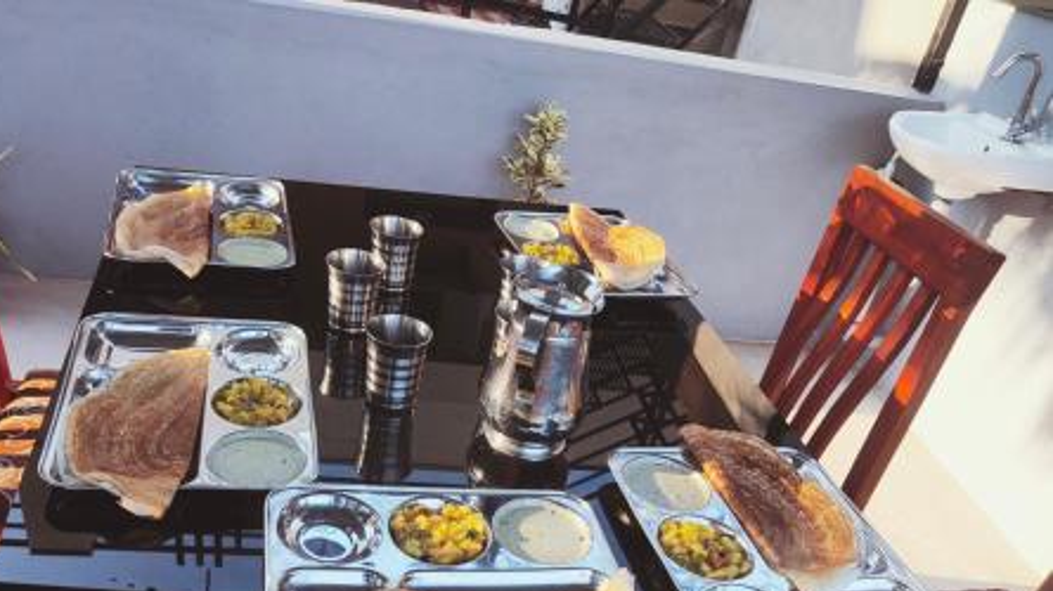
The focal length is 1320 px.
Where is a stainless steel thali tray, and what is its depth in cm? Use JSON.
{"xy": [370, 561], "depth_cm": 114.5}
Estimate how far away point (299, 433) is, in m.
1.280
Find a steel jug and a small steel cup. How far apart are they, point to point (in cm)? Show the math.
Steel jug: pixel (538, 360), depth ≈ 126.7 cm
Small steel cup: pixel (396, 360), depth ≈ 134.2 cm
Difference across the image ≈ 14.0 cm
Depth difference = 134.2 − 126.7 = 7.5 cm
Total distance = √(difference across the image² + depth difference²) = √(14.0² + 7.5²) = 15.9 cm
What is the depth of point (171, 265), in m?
1.565
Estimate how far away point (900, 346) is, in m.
1.590
